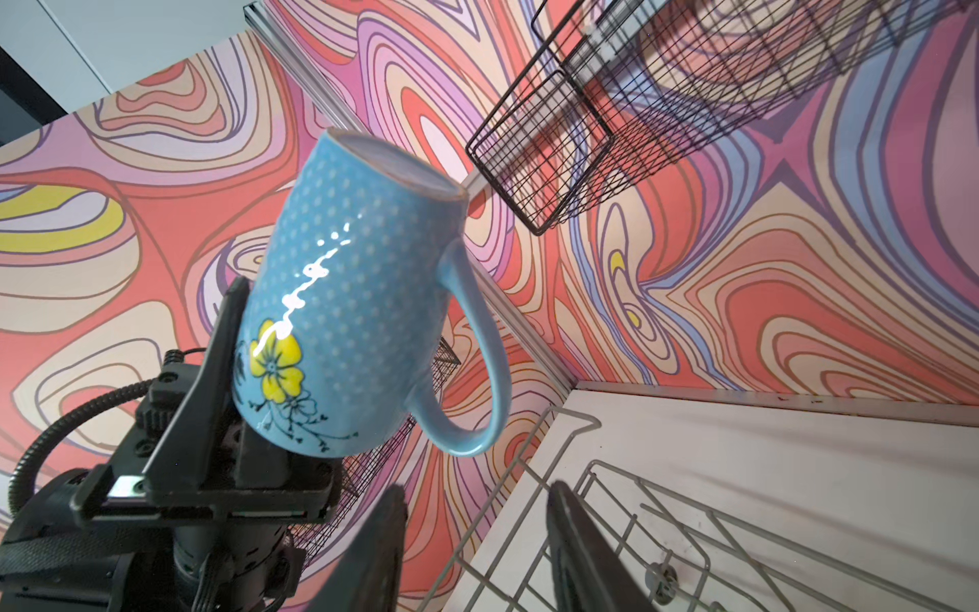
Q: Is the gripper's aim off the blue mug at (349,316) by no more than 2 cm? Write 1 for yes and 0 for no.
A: 0
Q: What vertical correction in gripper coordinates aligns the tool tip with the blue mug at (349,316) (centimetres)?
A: 3.9 up
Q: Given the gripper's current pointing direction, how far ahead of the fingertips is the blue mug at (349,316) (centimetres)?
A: 2.9
